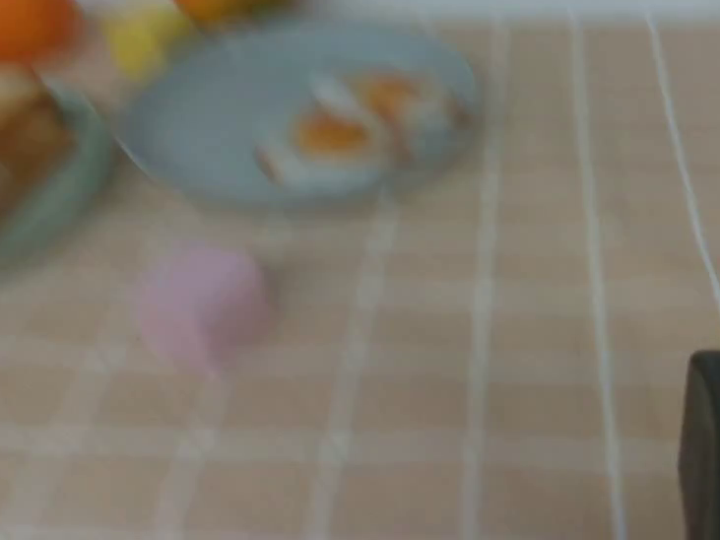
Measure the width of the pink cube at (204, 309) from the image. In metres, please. That'd be about 0.055 metres.
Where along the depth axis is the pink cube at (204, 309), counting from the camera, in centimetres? That's 35.3 centimetres.
